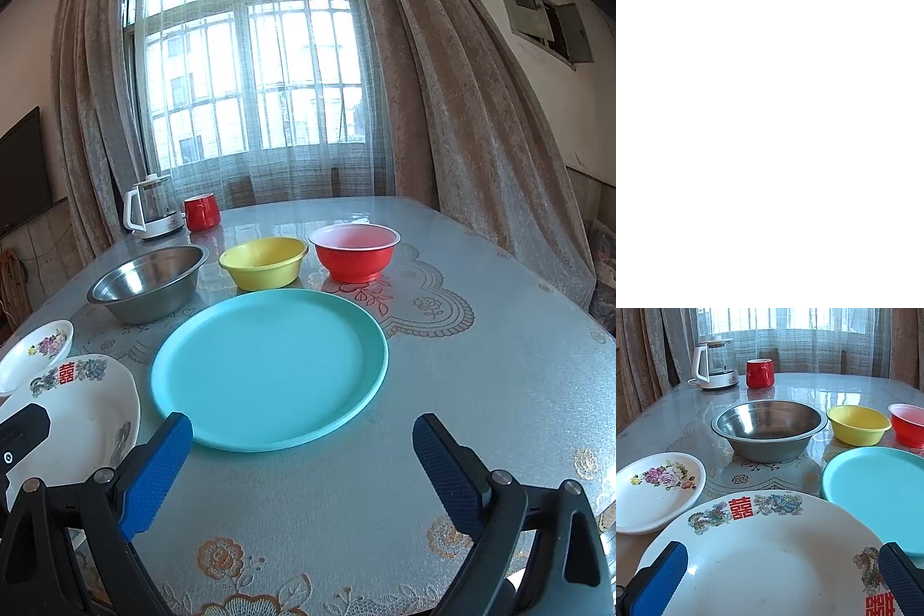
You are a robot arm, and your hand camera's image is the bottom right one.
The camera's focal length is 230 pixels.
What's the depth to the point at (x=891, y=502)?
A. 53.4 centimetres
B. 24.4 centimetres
B
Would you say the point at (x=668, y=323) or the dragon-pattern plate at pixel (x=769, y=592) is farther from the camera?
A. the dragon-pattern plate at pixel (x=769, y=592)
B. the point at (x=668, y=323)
B
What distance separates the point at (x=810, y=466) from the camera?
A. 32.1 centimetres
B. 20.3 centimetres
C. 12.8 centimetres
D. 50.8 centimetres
A
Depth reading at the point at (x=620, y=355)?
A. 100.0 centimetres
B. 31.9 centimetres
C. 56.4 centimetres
A
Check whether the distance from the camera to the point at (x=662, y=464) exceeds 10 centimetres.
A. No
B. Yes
B
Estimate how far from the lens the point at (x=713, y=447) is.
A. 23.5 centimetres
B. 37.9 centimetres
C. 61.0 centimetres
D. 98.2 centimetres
B
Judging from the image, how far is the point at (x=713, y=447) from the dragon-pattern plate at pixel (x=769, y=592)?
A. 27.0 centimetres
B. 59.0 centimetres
A
